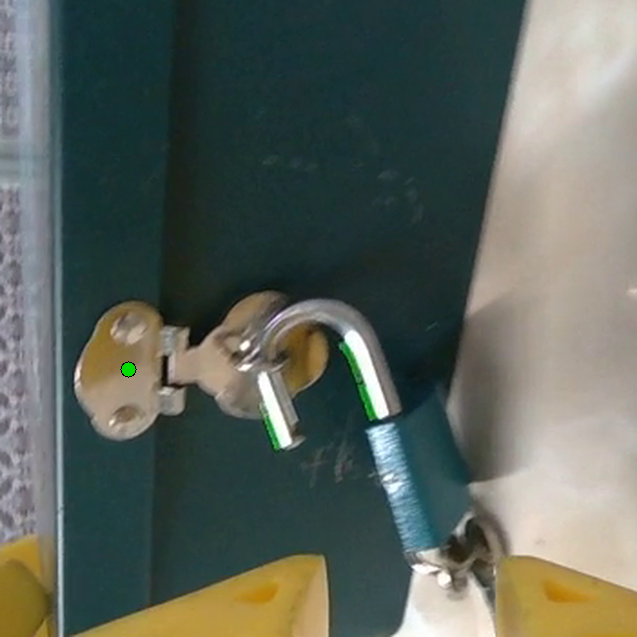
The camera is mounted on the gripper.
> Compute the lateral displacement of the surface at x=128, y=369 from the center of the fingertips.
left: 44 mm
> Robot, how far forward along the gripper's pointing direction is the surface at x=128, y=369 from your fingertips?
28 mm
